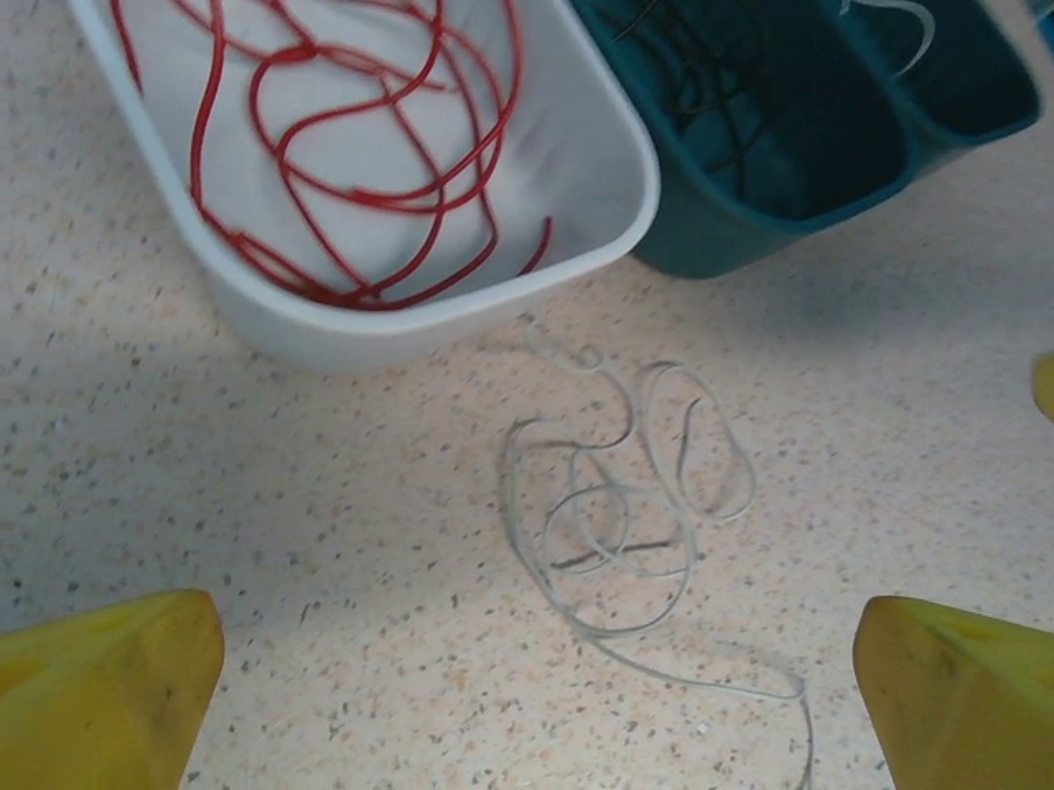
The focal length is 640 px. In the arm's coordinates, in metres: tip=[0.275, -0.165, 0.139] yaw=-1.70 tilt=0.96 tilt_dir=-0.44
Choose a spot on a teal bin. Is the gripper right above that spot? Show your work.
Teal bin: at (781, 135)
Where the gripper would land: (371, 655)
Error right in the image ≈ 0.195 m
Error up in the image ≈ 0.277 m
Image right, in the arm's axes = (cos(yaw), sin(yaw)) = (cos(-1.70), sin(-1.70)) = (-0.129, -0.992)
Image up, in the arm's axes = (-sin(yaw), cos(yaw)) = (0.992, -0.129)
Move = error right × image right + error up × image up = 0.195 × (-0.129, -0.992) + 0.277 × (0.992, -0.129) = (0.250, -0.229) m
Goal = tip + move = (0.275, -0.165) + (0.250, -0.229) = (0.525, -0.394) m
Length of the move = √(0.250² + (-0.229)²) = 0.339 m
Lined up (within 0.02 m)? 0.339 ≥ 0.02, so no
